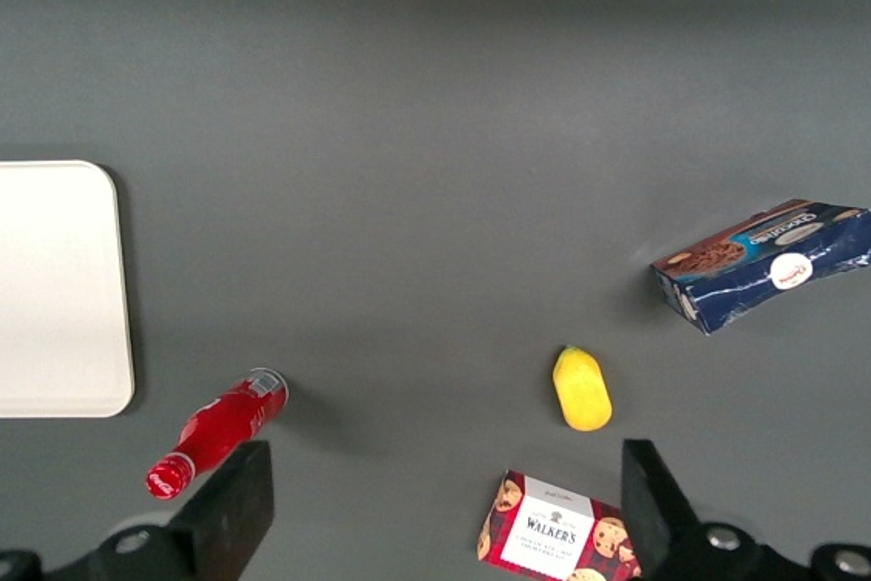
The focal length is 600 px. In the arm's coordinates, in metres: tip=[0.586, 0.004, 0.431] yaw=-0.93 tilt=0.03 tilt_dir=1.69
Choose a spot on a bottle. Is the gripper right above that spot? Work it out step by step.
Bottle: at (235, 416)
Spot straight below the gripper: (483, 250)
Offset right in the image ≈ -0.218 m
Offset up in the image ≈ -0.133 m
Image right, in the arm's axes = (cos(yaw), sin(yaw)) = (cos(-0.93), sin(-0.93)) = (0.598, -0.802)
Image up, in the arm's axes = (-sin(yaw), cos(yaw)) = (0.802, 0.598)
Move = offset right · image right + offset up · image up = -0.218 · (0.598, -0.802) + (-0.133) · (0.802, 0.598) = (-0.237, 0.095) m
Goal = tip + move = (0.586, 0.004) + (-0.237, 0.095) = (0.349, 0.099) m
Distance to move = √((-0.237)² + 0.095²) = 0.255 m
Lined up (within 0.02 m)? 0.255 ≥ 0.02, so no
